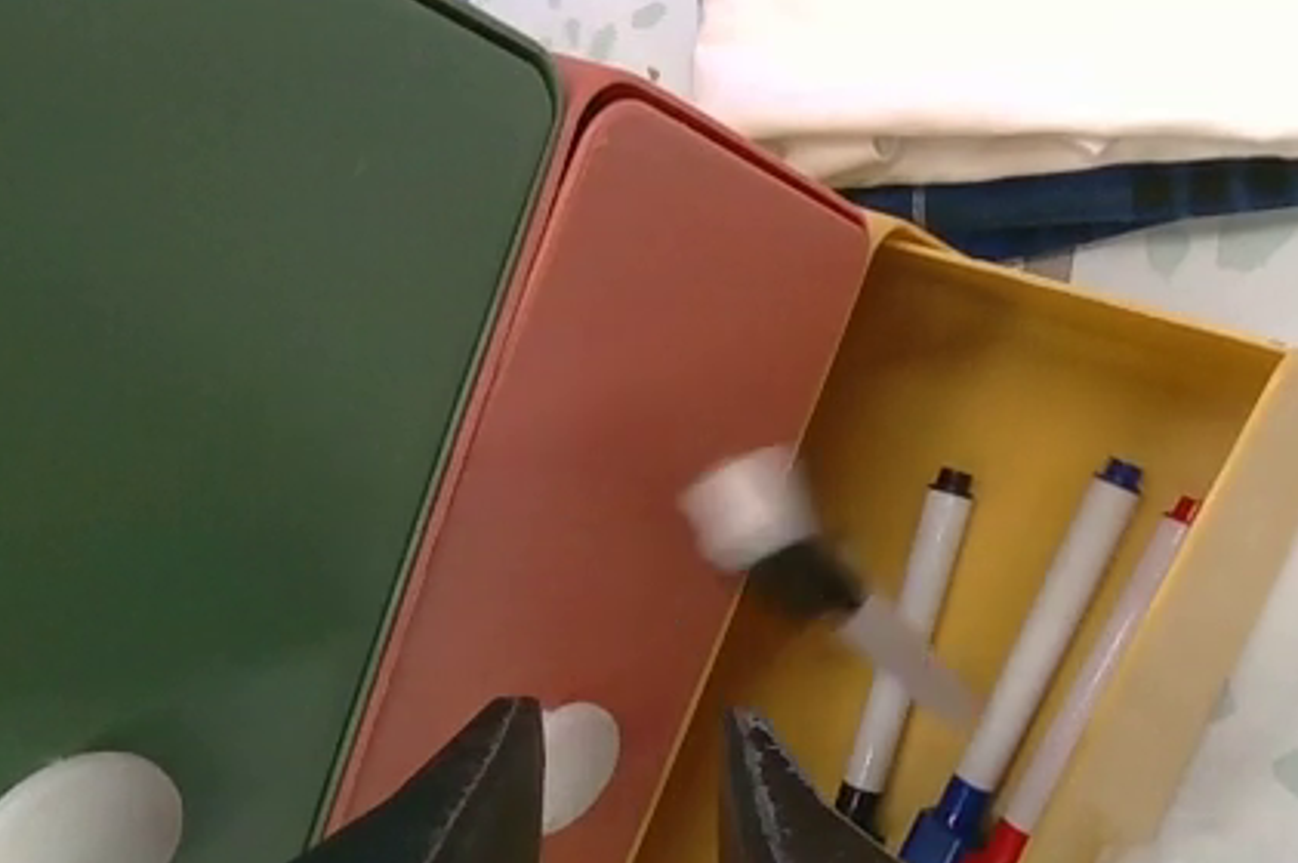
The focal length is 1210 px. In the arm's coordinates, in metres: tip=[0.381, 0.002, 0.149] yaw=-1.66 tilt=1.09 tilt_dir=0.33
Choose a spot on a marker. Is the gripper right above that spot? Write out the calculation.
Marker: pixel (944, 507)
Where the gripper would land: (1014, 701)
Gap right in the image ~ -0.013 m
Gap up in the image ~ 0.041 m
Image right, in the arm's axes = (cos(yaw), sin(yaw)) = (cos(-1.66), sin(-1.66)) = (-0.089, -0.996)
Image up, in the arm's axes = (-sin(yaw), cos(yaw)) = (0.996, -0.089)
Move = gap right * image right + gap up * image up = -0.013 * (-0.089, -0.996) + 0.041 * (0.996, -0.089) = (0.042, 0.009) m
Target = tip + move = (0.381, 0.002) + (0.042, 0.009) = (0.423, 0.011) m
Distance to move = sqrt(0.042**2 + 0.009**2) = 0.043 m
Lined up (within 0.02 m)? 0.043 >= 0.02, so no
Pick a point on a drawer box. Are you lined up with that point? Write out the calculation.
Drawer box: pixel (1000, 374)
Where the gripper would land: (1014, 701)
Gap right in the image ~ -0.003 m
Gap up in the image ~ 0.069 m
Image right, in the arm's axes = (cos(yaw), sin(yaw)) = (cos(-1.66), sin(-1.66)) = (-0.089, -0.996)
Image up, in the arm's axes = (-sin(yaw), cos(yaw)) = (0.996, -0.089)
Move = gap right * image right + gap up * image up = -0.003 * (-0.089, -0.996) + 0.069 * (0.996, -0.089) = (0.069, -0.003) m
Target = tip + move = (0.381, 0.002) + (0.069, -0.003) = (0.450, -0.001) m
Distance to move = sqrt(0.069**2 + (-0.003)**2) = 0.069 m
Lined up (within 0.02 m)? 0.069 >= 0.02, so no
